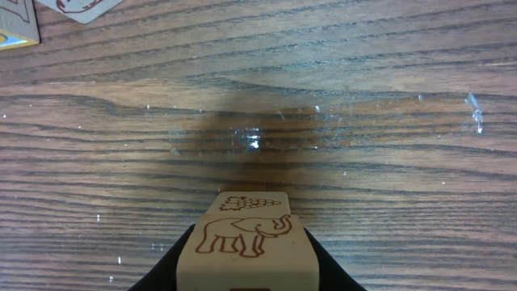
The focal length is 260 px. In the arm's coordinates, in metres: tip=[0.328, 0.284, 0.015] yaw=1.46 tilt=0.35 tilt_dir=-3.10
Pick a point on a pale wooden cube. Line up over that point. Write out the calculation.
Pale wooden cube: at (246, 253)
Spot straight below the gripper: (258, 218)
Offset right in the image ≈ 0.000 m
Offset up in the image ≈ 0.011 m, ignoring height (the point only appears below the landing spot because of the viewpoint)
Image right, in the arm's axes = (cos(yaw), sin(yaw)) = (cos(1.46), sin(1.46)) = (0.111, 0.994)
Image up, in the arm's axes = (-sin(yaw), cos(yaw)) = (-0.994, 0.111)
Move = offset right × image right + offset up × image up = 0.000 × (0.111, 0.994) + 0.011 × (-0.994, 0.111) = (-0.011, 0.001) m
Target = tip + move = (0.328, 0.284) + (-0.011, 0.001) = (0.317, 0.285) m
Distance to move = √((-0.011)² + 0.001²) = 0.011 m
Lined up before the move (within 0.02 m)? 0.011 < 0.02, so yes
